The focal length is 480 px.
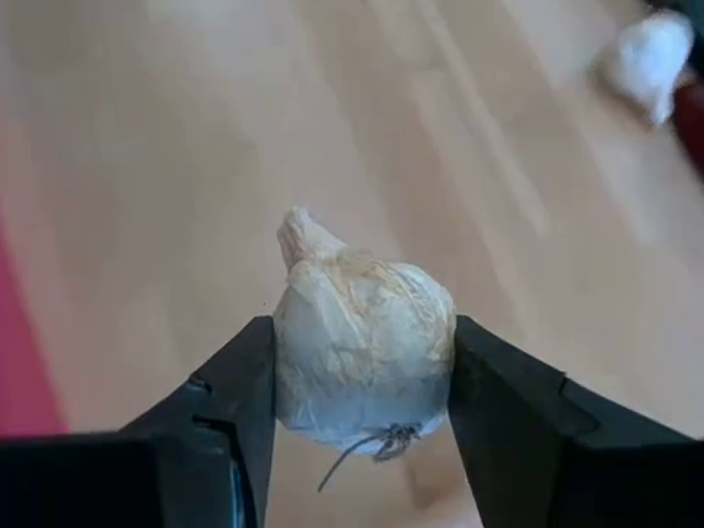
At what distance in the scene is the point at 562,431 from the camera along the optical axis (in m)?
0.063

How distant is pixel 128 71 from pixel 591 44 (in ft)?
1.036

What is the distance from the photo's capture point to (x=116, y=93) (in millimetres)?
292

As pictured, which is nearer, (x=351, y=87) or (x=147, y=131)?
(x=147, y=131)

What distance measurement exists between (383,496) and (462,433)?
179 mm

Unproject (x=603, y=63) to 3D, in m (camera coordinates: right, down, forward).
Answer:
(0.164, -0.132, 0.327)

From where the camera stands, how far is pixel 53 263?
0.847ft

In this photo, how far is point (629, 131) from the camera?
12.97 inches

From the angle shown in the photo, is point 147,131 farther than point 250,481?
Yes

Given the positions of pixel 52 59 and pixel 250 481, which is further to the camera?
pixel 52 59

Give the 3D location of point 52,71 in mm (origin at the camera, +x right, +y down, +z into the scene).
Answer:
(-193, -124, 290)

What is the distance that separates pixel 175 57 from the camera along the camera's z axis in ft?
0.997

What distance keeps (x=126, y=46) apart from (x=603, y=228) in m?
0.326

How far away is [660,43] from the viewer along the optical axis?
300 millimetres

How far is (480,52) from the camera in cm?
33.3

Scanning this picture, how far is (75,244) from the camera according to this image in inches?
10.34

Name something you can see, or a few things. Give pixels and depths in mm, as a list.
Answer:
- whitish garlic bulb [360,352]: 90 mm

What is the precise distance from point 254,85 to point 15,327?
202 millimetres
